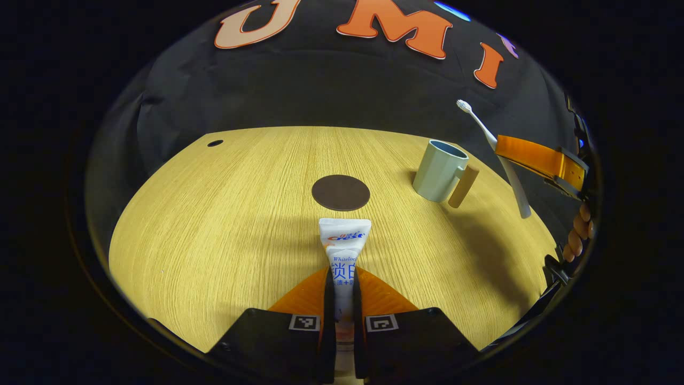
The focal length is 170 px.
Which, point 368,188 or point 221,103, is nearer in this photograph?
point 368,188

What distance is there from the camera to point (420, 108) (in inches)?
20.90

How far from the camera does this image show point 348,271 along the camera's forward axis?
0.394 feet

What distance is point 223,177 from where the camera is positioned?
0.277 meters

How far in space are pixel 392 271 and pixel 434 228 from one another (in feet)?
0.359

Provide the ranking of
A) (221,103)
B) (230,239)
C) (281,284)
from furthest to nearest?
(221,103), (230,239), (281,284)

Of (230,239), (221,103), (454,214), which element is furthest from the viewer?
(221,103)

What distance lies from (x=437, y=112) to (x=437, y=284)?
701 millimetres

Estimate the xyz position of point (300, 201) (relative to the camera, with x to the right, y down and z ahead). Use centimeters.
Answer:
(-6.2, 0.7, 24.8)

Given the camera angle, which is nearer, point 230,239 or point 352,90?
point 230,239

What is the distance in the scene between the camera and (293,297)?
8.9 cm

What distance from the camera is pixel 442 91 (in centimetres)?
45.9

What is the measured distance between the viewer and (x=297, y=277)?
0.157m

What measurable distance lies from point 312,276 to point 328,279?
0.56 inches

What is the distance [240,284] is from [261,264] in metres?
0.038

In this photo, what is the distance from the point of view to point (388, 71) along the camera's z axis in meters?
0.407

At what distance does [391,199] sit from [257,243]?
0.700 ft

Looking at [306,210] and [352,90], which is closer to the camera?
[306,210]

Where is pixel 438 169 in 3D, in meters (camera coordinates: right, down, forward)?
(0.155, -0.051, 0.241)

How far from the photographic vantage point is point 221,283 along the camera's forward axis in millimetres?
131

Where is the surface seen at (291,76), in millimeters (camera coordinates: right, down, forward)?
(-163, -440, 398)

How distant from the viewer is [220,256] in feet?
0.514

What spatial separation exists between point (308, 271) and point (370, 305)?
0.318 feet
